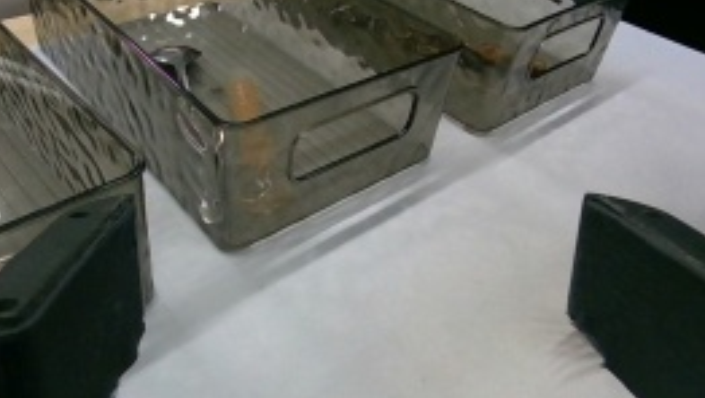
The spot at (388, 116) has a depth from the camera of 37.4 centimetres.
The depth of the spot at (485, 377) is 25.0 centimetres.
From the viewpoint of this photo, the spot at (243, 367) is 23.7 centimetres away.
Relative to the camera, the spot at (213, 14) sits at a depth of 47.3 centimetres.
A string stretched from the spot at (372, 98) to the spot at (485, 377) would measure 13.5 centimetres.
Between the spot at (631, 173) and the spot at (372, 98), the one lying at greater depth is the spot at (631, 173).
